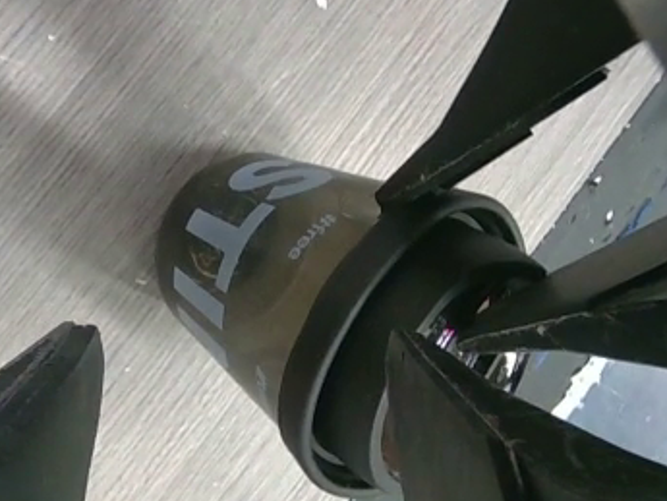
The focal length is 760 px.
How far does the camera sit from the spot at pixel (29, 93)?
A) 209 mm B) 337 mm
A
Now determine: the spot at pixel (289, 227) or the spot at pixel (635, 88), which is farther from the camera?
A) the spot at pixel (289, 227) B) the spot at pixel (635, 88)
B
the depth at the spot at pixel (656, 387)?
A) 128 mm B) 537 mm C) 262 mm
B
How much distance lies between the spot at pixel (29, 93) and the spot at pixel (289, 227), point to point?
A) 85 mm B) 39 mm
A
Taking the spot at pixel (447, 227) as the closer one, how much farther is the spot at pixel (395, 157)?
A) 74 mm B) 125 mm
B
